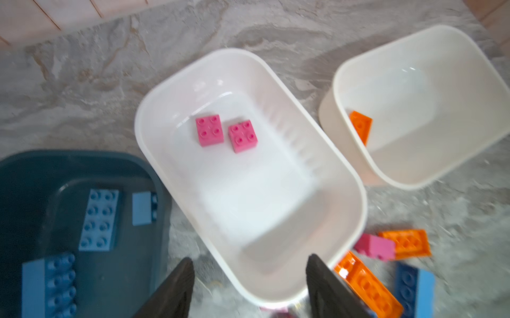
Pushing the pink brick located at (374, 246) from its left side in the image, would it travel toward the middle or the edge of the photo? The edge
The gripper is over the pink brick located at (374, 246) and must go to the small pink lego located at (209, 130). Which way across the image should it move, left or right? Left
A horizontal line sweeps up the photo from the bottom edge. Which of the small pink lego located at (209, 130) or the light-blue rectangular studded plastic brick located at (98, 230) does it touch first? The light-blue rectangular studded plastic brick
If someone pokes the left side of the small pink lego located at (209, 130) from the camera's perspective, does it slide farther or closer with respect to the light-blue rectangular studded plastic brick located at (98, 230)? Farther
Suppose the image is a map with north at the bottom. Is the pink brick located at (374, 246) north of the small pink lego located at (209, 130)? Yes
